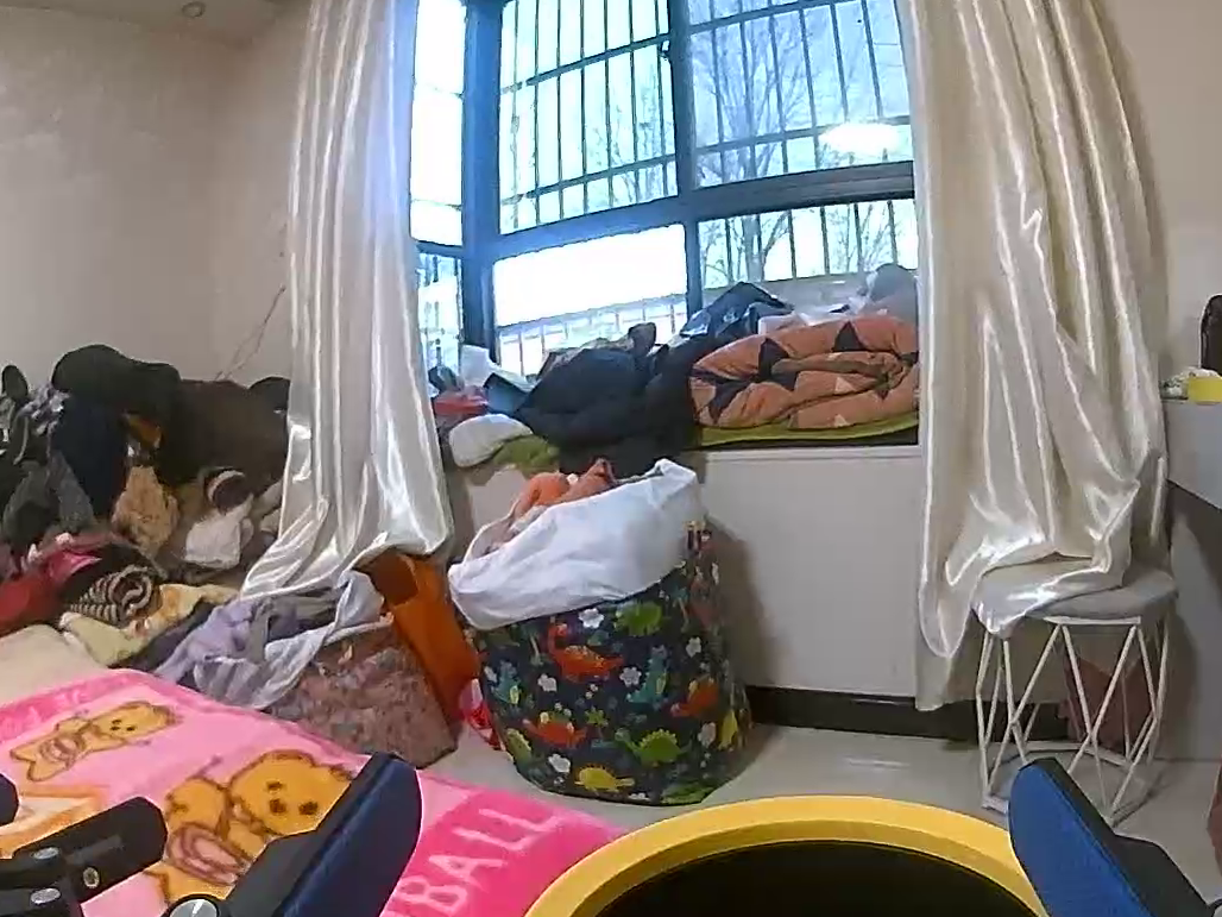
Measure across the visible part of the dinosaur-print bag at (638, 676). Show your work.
Actual size ≈ 50.1 cm
Edge pixels: (488, 708), (729, 657)
Apparent size = √((729 − 488)² + (708 − 657)²) = 246 px
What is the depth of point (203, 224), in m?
2.129
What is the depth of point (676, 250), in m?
2.332
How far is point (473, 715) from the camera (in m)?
1.759
